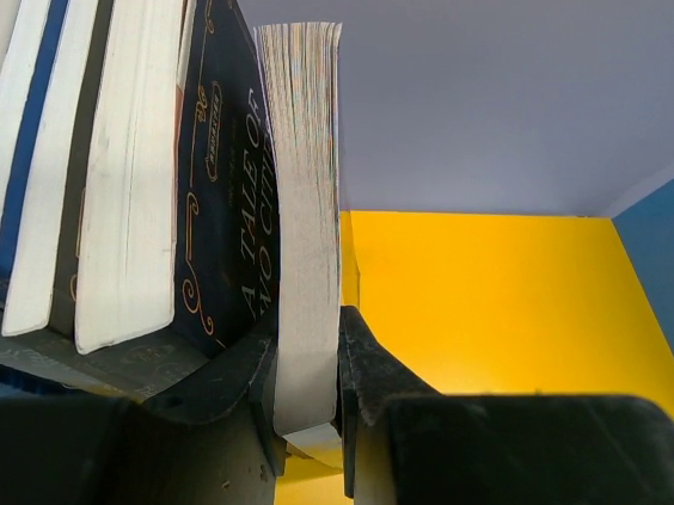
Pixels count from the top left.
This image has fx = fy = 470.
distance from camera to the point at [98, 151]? 10.5 centimeters.
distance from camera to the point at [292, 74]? 11.7 centimeters.
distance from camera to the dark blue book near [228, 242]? 13.1 centimeters.
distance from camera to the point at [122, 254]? 9.2 centimeters.
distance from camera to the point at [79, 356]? 9.4 centimeters.
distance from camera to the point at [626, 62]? 47.0 centimeters.
